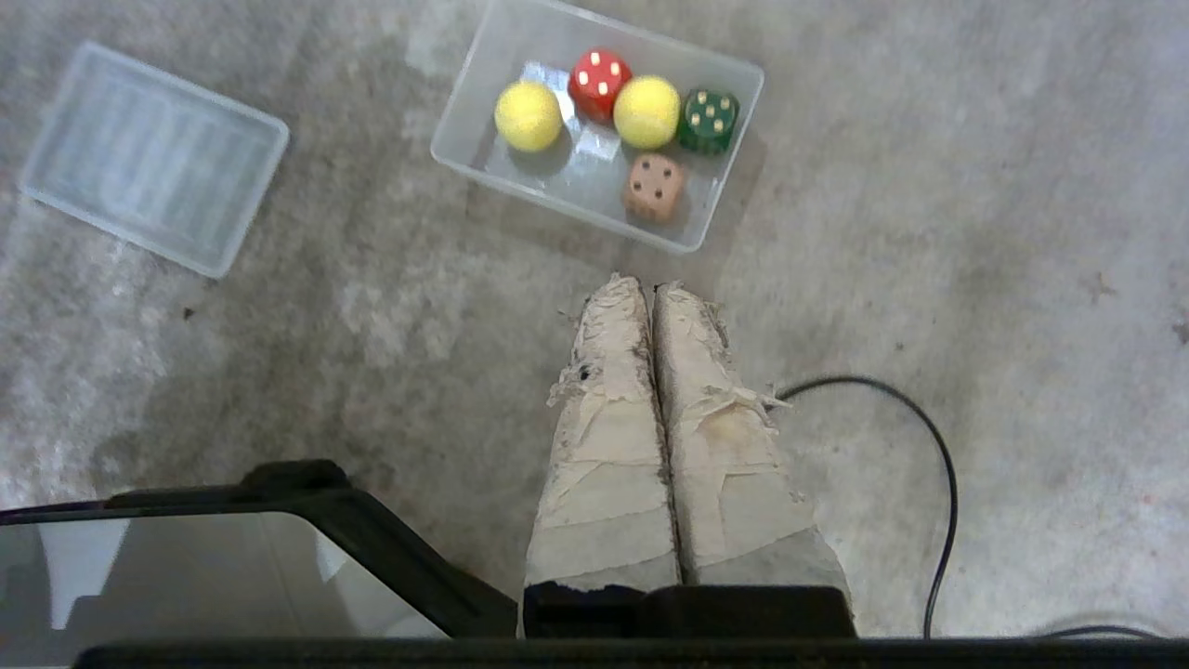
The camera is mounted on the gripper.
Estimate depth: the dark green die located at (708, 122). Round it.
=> 55 centimeters.
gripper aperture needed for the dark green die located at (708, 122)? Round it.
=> 5 centimeters.
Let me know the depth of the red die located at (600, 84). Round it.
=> 56 centimeters.
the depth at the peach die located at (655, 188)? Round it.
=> 55 centimeters.
